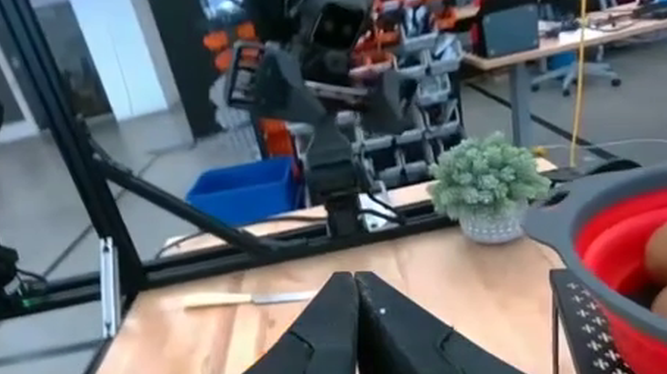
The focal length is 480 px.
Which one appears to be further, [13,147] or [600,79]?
[13,147]

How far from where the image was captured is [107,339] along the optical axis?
653mm

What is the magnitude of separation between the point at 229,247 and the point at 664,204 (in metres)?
0.622

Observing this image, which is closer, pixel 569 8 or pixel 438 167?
pixel 438 167

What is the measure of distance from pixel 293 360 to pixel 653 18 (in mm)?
2715

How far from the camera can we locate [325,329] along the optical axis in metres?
0.074

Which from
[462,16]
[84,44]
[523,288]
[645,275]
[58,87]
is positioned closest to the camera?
[645,275]

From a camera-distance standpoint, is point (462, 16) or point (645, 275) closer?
point (645, 275)

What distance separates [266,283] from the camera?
70.3 cm

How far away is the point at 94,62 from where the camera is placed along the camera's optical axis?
4.706 metres

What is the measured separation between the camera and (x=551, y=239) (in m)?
0.278

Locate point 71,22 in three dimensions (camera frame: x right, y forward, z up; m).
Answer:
(-2.566, 4.538, 1.608)

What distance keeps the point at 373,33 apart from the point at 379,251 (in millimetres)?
1726

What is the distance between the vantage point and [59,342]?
2.184m

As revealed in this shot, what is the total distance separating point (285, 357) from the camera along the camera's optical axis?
0.064 meters

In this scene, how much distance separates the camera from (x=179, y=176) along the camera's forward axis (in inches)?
145.80

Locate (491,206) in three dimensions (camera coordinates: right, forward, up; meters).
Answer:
(0.201, 0.620, -0.025)

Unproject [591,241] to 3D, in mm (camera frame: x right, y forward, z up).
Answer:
(163, 308, -35)

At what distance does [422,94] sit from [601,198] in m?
2.038

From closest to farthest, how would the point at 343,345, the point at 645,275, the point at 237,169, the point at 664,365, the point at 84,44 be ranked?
1. the point at 343,345
2. the point at 664,365
3. the point at 645,275
4. the point at 237,169
5. the point at 84,44

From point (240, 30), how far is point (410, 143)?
107.8cm

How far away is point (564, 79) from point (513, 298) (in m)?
4.259

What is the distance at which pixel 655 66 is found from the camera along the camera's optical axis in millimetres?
4138
